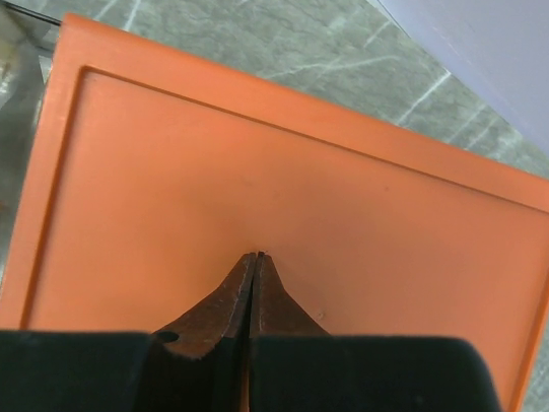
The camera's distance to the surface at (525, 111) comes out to fourteen inches.
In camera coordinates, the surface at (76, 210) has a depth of five inches.
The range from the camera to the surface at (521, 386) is seven inches.
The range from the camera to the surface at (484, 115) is fourteen inches.
